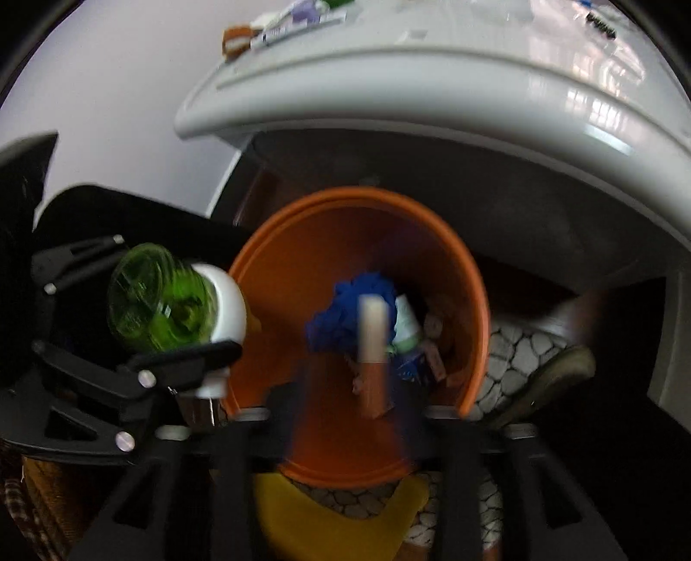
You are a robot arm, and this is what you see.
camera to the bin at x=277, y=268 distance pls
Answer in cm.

27.8cm, roughly.

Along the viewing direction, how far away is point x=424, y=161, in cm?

It's roughly 18.6cm from the lens.

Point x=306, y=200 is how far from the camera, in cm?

Depth: 21.7cm.

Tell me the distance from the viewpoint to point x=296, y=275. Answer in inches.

Depth: 12.1in.

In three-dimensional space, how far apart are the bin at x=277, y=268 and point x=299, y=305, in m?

It comes to 0.081m.

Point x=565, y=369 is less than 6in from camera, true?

No

